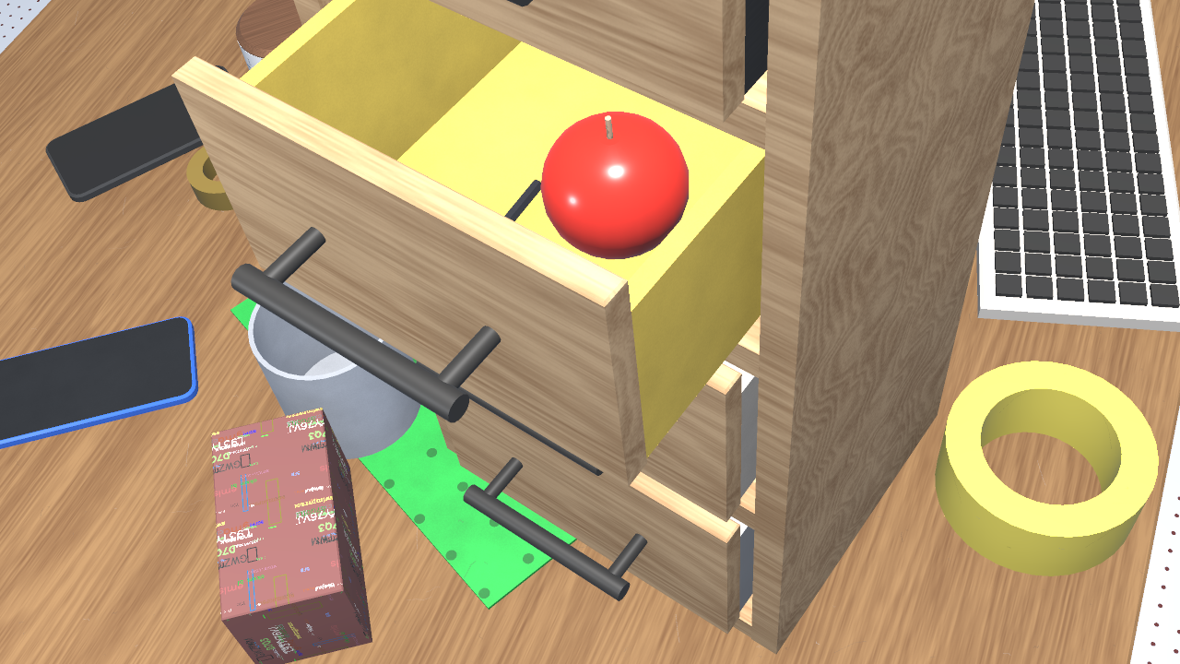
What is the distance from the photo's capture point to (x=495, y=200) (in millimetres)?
560

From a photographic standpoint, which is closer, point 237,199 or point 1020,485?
point 237,199

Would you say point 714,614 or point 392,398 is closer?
point 714,614

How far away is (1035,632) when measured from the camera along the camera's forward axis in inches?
28.21

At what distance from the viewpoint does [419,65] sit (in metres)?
0.563

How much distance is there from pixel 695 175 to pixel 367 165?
0.177 metres

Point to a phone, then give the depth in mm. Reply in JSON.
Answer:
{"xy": [123, 144], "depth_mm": 998}

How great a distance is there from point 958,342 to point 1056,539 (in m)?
0.170

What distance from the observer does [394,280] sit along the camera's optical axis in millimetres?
471

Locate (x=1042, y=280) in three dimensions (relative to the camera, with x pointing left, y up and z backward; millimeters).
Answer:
(-290, 33, -835)

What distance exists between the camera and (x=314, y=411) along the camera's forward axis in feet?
2.493

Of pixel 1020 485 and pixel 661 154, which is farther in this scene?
pixel 1020 485

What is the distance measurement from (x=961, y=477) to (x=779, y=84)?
0.399 m

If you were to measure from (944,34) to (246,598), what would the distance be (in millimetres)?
459

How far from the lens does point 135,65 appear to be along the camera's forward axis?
1.064 meters

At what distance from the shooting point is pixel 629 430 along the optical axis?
17.64 inches

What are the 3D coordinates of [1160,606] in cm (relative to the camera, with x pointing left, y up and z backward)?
(-65.4, -31.4, -149.1)

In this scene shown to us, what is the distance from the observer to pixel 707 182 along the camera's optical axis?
21.88 inches
